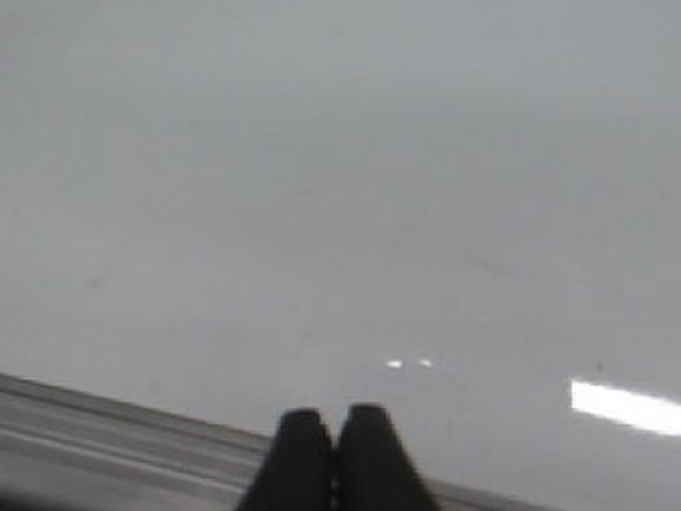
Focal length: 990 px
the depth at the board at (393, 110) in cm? 16.9
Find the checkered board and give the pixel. Not in view.
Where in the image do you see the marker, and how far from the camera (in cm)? No marker in view.
